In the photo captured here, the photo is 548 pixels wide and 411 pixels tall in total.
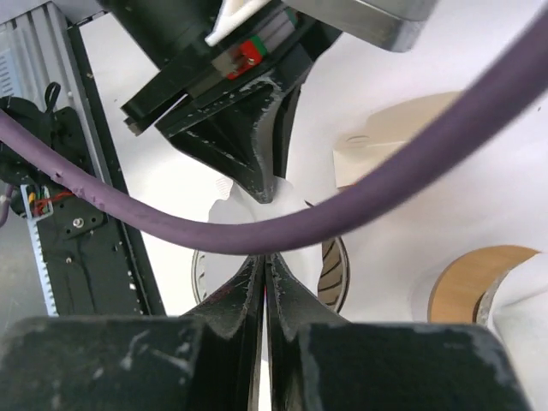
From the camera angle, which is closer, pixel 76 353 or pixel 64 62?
pixel 76 353

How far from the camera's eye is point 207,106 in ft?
0.48

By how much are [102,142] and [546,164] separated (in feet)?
1.96

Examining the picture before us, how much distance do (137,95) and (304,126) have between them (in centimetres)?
32.4

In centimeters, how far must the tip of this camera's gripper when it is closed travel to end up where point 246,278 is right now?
4.7

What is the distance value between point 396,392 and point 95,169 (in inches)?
21.03

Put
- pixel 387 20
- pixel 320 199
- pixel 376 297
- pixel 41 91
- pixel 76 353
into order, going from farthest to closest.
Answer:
pixel 41 91, pixel 320 199, pixel 376 297, pixel 387 20, pixel 76 353

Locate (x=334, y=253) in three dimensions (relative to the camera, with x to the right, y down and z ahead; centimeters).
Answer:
(4.1, 3.1, 23.0)

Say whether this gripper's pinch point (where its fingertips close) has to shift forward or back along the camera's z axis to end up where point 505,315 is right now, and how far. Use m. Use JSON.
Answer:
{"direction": "forward", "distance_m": 0.104}

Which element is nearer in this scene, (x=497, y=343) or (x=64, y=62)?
(x=497, y=343)

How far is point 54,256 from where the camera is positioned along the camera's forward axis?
18.34 inches

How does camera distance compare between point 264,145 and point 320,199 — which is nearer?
point 264,145

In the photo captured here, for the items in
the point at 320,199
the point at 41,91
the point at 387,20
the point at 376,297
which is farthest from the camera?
the point at 41,91

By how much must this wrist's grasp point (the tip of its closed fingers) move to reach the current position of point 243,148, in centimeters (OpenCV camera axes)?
(-1.2, -5.2, 3.1)

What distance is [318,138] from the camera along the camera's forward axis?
0.45 metres

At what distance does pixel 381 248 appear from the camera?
41.1cm

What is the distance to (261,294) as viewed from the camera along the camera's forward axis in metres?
0.09

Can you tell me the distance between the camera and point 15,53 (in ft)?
1.82

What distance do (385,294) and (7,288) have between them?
0.52m

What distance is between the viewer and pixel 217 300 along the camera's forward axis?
0.281ft

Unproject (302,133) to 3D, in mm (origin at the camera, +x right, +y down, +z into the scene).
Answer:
(39, -102, 454)

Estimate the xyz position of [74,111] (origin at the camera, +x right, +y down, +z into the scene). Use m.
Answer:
(-0.305, -0.147, 0.506)

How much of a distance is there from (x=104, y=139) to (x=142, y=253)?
0.616ft

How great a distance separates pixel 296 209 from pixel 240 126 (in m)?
0.09

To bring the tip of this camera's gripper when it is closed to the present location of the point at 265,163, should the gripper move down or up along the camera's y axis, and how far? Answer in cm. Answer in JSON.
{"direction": "up", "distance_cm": 4.5}

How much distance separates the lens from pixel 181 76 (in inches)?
5.14

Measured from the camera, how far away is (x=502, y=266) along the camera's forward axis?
257 mm
